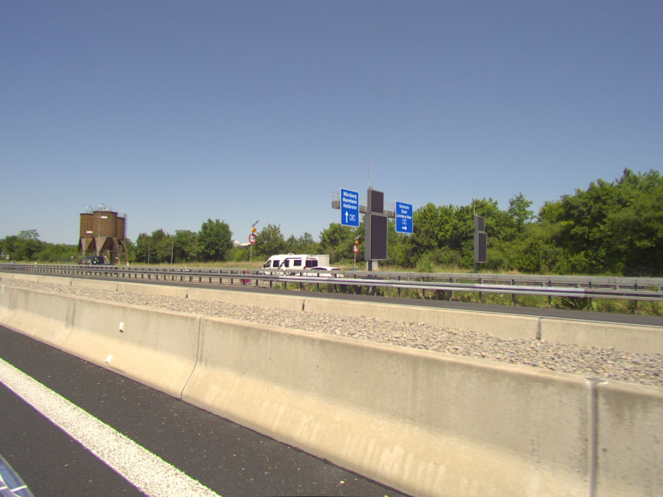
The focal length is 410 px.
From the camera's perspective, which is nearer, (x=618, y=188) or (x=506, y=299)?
(x=506, y=299)

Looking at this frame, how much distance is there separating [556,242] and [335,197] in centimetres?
2820

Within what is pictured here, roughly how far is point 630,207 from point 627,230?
3.07m

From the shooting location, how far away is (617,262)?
4320 centimetres

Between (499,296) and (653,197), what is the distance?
3244cm

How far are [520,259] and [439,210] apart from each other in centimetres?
1976

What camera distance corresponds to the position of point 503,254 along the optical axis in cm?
5479

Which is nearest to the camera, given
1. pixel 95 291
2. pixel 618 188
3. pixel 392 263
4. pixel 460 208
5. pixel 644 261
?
pixel 95 291

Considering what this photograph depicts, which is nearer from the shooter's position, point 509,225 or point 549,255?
point 549,255

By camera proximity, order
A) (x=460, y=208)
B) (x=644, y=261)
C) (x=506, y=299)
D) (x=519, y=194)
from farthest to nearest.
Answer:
(x=460, y=208)
(x=519, y=194)
(x=644, y=261)
(x=506, y=299)

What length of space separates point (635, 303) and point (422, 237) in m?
49.8

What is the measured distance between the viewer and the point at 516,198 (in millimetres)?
56779

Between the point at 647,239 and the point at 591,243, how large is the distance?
236 inches

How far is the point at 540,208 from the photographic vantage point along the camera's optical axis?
59312mm

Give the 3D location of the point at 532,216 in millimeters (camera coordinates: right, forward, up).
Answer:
(26611, 56020, 4111)

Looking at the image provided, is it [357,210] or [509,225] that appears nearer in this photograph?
[357,210]

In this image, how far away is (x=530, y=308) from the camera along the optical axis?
15546mm

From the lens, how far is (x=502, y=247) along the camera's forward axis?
179 feet

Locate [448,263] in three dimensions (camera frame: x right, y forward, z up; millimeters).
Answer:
(17097, 61148, -2149)

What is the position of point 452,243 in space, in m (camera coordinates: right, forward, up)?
(18.05, 62.75, 0.73)

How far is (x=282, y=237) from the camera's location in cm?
7250

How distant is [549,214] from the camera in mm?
56077

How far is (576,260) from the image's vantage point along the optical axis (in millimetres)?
46170
